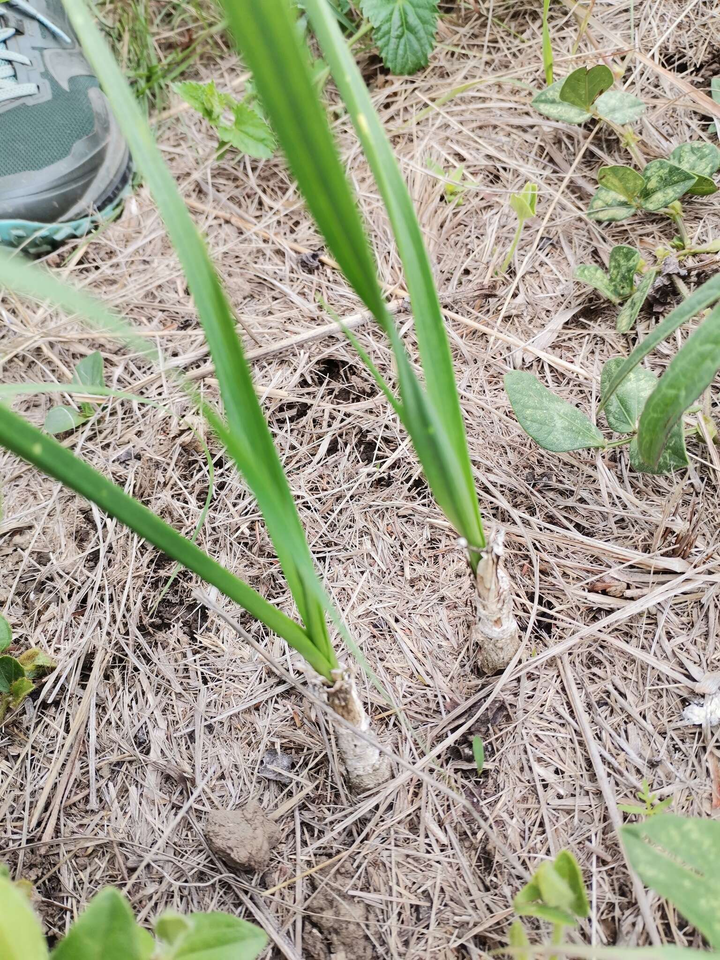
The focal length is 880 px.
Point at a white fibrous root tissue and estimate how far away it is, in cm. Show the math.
Location: (495, 608)
Edges: (493, 531), (495, 671)
Apparent size = √((495 − 493)² + (671 − 531)²) = 140 px
Real size ≈ 5.8 cm
Distance = focal length × real size / apparent size = 880 × 5.8 / 140 = 36.5 cm
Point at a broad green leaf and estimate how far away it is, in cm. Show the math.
Location: (549, 416)
Edges: (505, 380), (600, 446)
Apparent size = √((600 − 505)² + (446 − 380)²) = 116 px
Real size ≈ 5.4 cm
Distance = focal length × real size / apparent size = 880 × 5.4 / 116 = 41.0 cm
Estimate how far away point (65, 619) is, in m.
0.43
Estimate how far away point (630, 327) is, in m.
0.45
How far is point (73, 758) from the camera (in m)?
0.40
